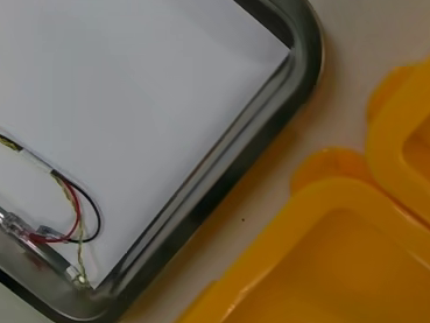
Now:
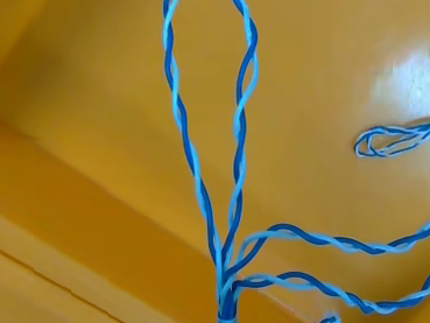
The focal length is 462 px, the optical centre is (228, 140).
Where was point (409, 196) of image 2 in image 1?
out of view
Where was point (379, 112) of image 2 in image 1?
out of view
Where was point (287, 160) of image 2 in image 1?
out of view
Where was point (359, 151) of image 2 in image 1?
out of view
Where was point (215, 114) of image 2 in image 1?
out of view
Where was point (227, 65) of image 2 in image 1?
out of view
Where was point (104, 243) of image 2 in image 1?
out of view
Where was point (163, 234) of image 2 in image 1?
out of view
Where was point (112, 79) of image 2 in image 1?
out of view
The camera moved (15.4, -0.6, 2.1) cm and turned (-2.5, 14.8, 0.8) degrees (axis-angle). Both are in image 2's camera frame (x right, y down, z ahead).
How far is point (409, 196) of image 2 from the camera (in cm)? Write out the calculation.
In image 1: out of view, so can't triangulate
Estimated depth ≈ 27.8 cm
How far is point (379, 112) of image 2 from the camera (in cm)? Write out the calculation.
In image 1: out of view, so can't triangulate
Estimated depth ≈ 25.8 cm
